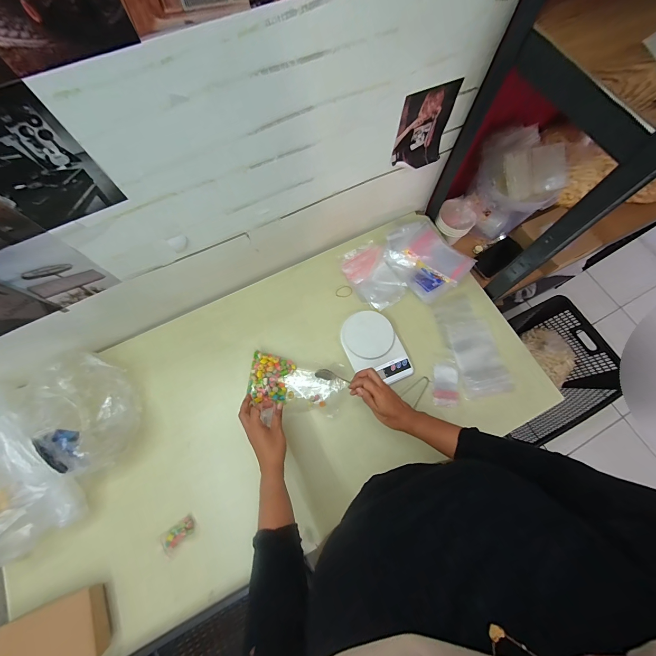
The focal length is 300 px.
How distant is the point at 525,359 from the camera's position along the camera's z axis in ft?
2.268

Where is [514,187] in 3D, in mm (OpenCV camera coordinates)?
(434, -328, 688)

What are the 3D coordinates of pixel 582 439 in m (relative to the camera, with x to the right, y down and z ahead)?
(1.249, 0.547, 1.446)

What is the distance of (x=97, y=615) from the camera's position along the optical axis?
54.1 centimetres

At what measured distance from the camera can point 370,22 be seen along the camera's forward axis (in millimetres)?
377

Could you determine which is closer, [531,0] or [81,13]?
[81,13]

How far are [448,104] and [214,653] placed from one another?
135.8cm

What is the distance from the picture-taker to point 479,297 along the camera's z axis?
746 mm

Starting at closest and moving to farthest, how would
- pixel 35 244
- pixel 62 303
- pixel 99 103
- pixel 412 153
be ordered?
pixel 99 103 < pixel 35 244 < pixel 62 303 < pixel 412 153

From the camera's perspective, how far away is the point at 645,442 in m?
1.361

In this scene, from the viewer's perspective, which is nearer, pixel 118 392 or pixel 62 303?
pixel 62 303

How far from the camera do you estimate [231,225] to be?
57.5 centimetres

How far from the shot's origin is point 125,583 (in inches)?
22.93

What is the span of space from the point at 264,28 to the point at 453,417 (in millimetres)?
720

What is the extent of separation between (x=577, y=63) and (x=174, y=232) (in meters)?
0.652

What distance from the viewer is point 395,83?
0.464 metres

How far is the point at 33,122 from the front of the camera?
31.4 centimetres

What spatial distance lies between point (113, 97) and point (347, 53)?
0.295 metres

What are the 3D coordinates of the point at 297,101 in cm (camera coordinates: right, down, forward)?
(-4.5, -32.6, 42.5)

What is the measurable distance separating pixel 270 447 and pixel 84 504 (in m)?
0.409

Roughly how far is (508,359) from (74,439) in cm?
92.2

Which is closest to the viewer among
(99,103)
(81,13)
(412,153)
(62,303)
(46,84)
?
(81,13)

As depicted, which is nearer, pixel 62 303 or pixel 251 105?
pixel 251 105
